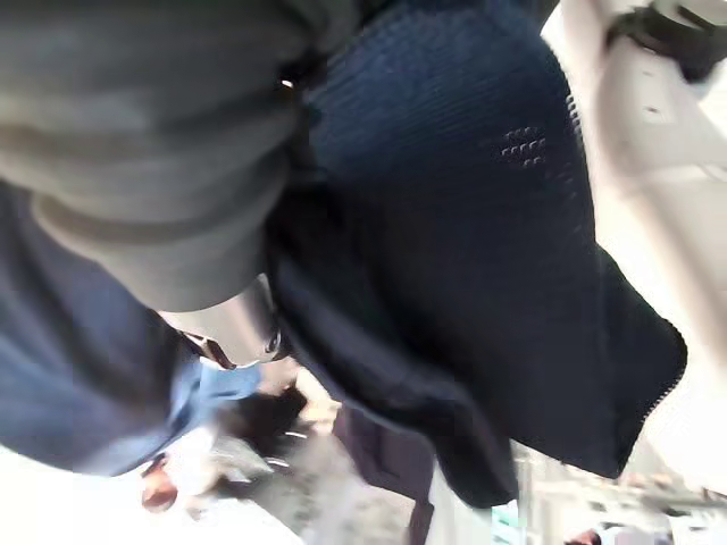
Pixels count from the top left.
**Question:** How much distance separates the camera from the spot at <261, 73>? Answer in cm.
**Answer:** 6.1 cm

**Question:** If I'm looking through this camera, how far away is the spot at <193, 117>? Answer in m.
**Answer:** 0.073 m

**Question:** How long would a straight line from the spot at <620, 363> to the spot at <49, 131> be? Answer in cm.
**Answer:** 16.2 cm

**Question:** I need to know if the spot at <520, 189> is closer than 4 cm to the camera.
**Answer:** no

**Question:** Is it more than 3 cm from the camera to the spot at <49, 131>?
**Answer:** yes

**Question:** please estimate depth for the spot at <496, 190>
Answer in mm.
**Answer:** 83 mm

